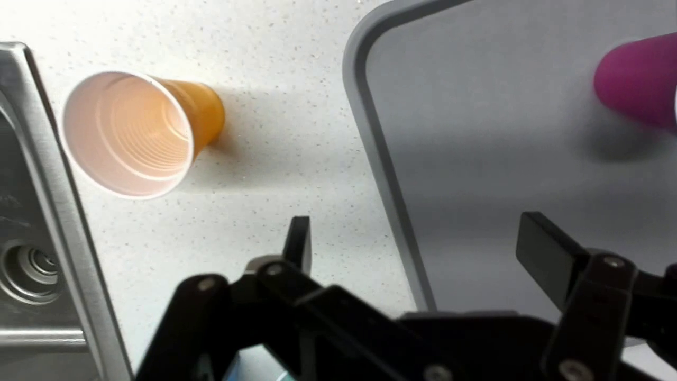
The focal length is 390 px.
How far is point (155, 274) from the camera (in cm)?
44.1
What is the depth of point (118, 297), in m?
0.454
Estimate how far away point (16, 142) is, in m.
0.397
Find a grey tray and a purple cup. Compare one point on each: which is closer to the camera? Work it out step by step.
Grey tray: at (494, 139), depth: about 36.9 cm
Purple cup: at (636, 73), depth: about 28.6 cm
Comparison: 28.6 < 36.9
Closer to the camera: purple cup
